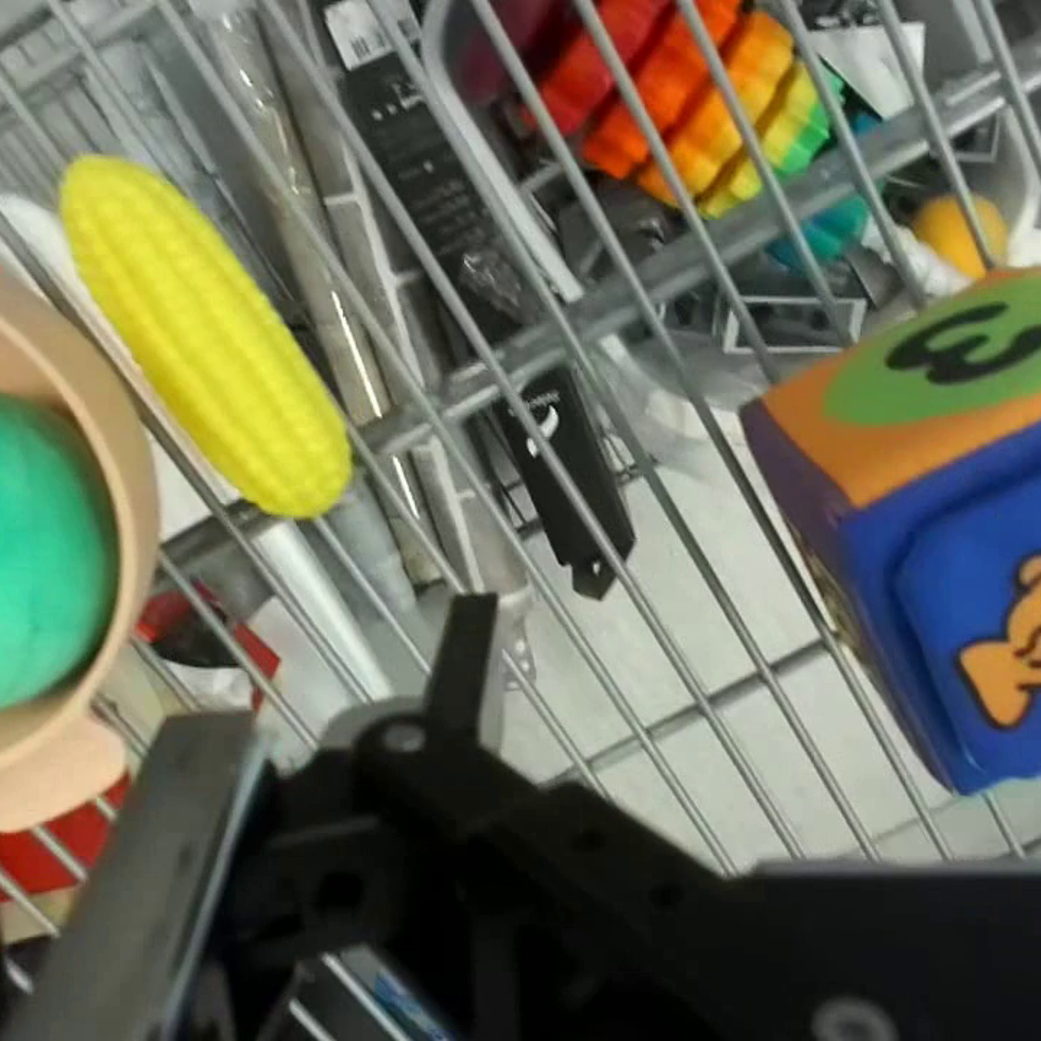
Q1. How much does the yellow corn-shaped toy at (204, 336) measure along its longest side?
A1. 91 mm

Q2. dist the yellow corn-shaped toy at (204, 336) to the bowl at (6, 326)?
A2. 40 mm

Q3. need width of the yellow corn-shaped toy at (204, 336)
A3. 31 mm

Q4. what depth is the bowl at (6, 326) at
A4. 199 mm

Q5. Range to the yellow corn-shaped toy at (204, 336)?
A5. 230 mm

